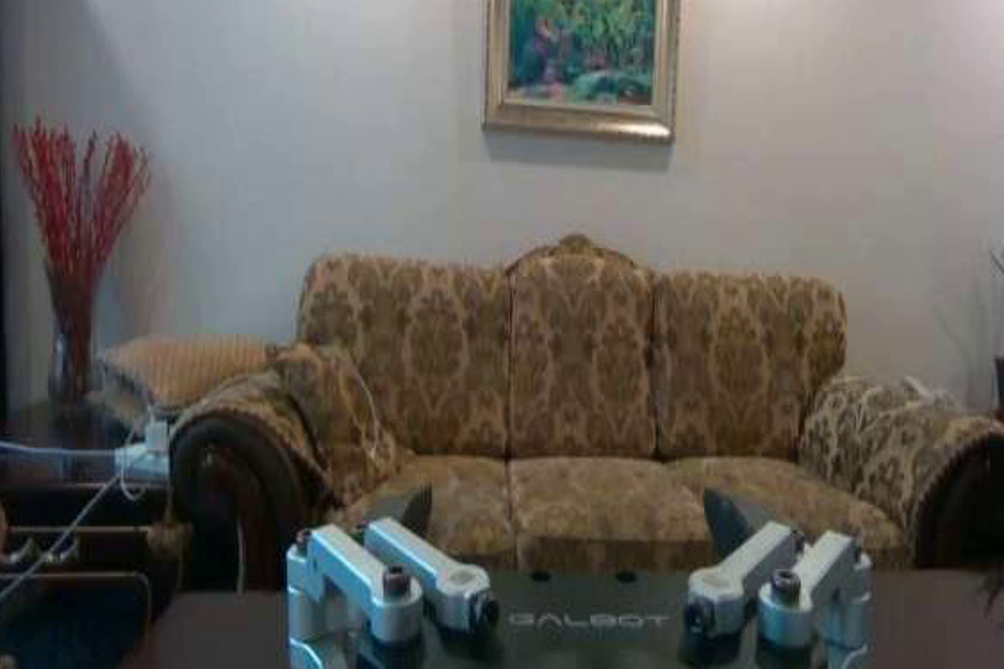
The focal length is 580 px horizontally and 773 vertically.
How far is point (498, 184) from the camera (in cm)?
227.8
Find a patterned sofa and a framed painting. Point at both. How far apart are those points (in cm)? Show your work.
Patterned sofa: at (569, 395), depth ≈ 199.1 cm
Framed painting: at (584, 24), depth ≈ 228.4 cm
Difference across the image ≈ 106.9 cm
Depth difference = 228.4 - 199.1 = 29.3 cm
Distance = √(difference across the image² + depth difference²) = √(106.9² + 29.3²) = 110.8 cm
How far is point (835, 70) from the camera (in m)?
2.404
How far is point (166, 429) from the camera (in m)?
1.517
